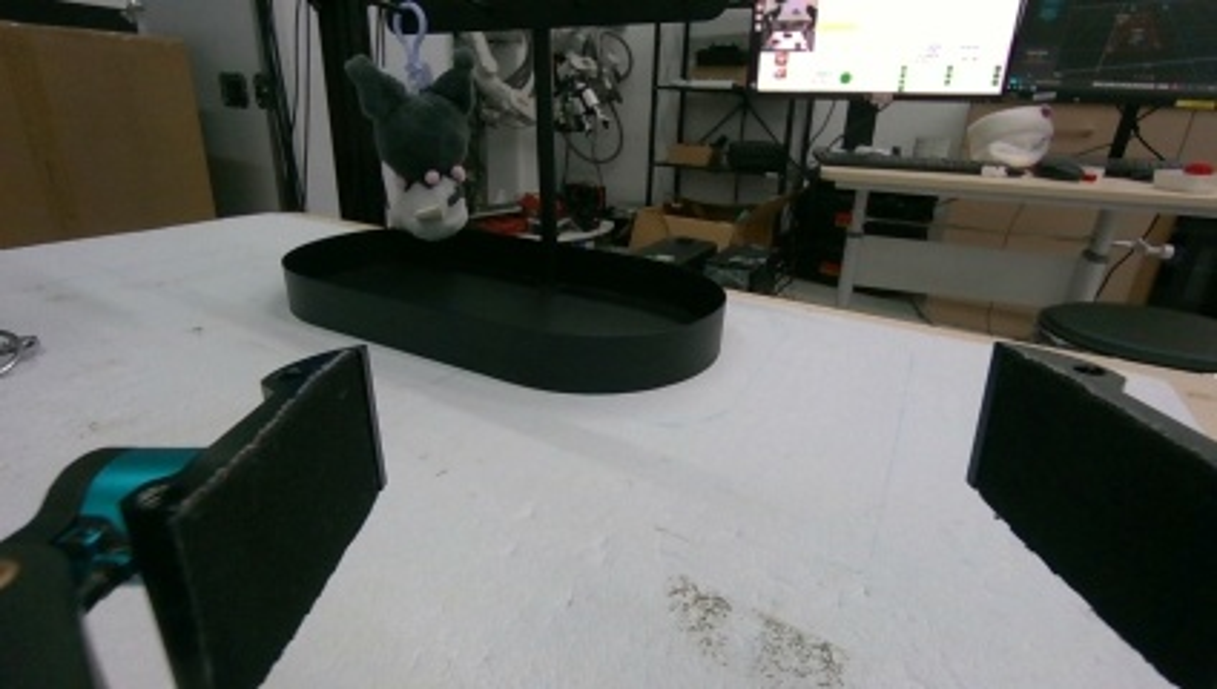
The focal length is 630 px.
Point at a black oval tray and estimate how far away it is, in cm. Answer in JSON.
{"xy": [538, 294], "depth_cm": 44.1}
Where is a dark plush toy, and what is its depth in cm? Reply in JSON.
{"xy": [420, 122], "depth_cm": 42.1}
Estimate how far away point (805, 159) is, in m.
2.997
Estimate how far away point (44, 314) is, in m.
0.377
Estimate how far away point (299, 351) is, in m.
0.337
